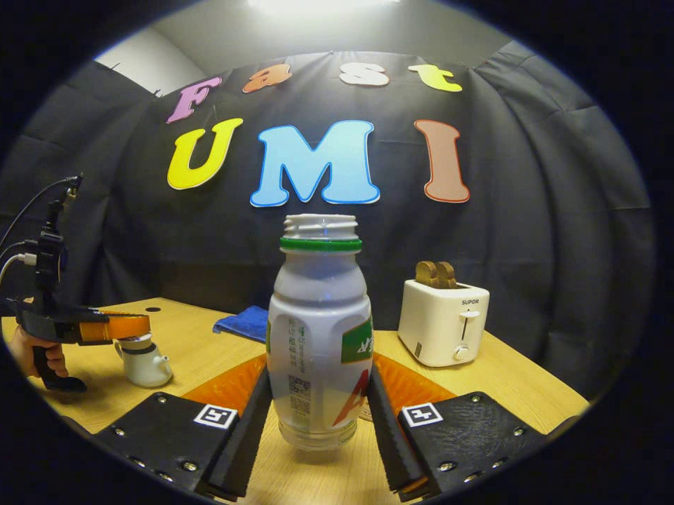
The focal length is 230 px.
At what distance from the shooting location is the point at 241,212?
58.7 centimetres

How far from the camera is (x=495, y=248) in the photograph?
519mm

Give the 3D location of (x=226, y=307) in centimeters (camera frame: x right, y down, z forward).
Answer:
(-34.4, 19.6, 61.8)

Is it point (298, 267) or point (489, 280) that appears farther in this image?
point (489, 280)

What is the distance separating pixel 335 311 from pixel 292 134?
0.661 meters

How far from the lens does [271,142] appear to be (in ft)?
1.896

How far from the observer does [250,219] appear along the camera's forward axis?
584 millimetres

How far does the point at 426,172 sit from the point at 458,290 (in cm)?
37.6

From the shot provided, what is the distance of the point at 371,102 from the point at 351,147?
238 mm

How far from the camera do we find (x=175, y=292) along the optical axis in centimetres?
62.7

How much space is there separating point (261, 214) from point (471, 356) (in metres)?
0.629

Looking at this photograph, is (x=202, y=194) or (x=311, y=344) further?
(x=202, y=194)

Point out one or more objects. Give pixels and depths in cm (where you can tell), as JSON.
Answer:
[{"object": "white water bottle", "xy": [320, 330]}, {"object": "small white teapot", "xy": [146, 366], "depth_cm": 16.9}]

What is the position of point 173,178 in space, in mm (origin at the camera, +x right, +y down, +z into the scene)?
(-593, -318, 615)

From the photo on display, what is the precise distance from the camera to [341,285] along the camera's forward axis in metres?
0.092

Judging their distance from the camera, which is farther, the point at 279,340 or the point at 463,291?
the point at 463,291

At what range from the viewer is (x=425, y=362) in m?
0.339

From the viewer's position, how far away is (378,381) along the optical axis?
0.314ft
